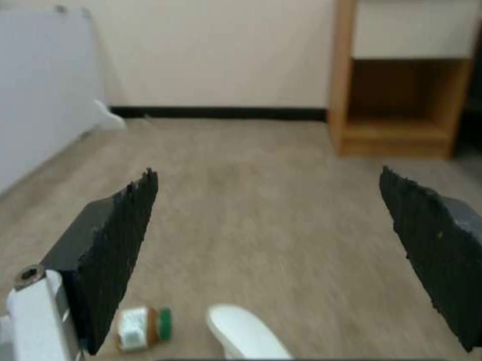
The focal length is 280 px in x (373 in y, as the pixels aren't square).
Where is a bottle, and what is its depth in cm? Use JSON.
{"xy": [144, 328], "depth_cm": 49.1}
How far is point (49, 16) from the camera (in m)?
1.041
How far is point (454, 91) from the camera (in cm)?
93.2
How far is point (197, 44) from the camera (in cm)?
125.6
